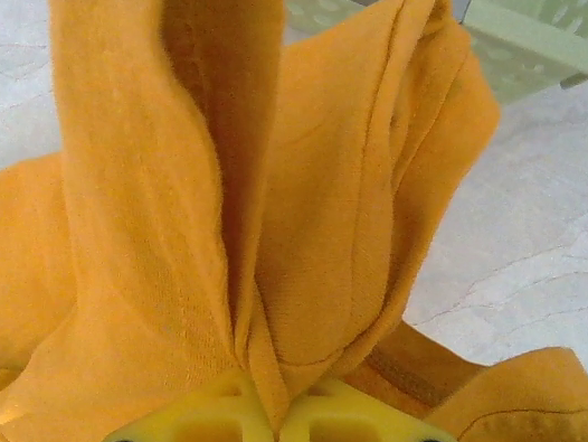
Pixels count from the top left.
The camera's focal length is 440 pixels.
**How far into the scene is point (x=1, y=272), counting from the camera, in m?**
Close to 0.198 metres.

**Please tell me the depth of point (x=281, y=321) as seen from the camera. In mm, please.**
Somewhere near 78 millimetres.

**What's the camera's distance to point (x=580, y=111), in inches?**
The depth is 9.4 inches.

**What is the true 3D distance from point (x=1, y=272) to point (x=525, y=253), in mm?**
Somewhere around 261 millimetres.

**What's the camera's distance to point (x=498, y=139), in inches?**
That's 9.2 inches.

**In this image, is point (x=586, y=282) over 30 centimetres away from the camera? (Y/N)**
N

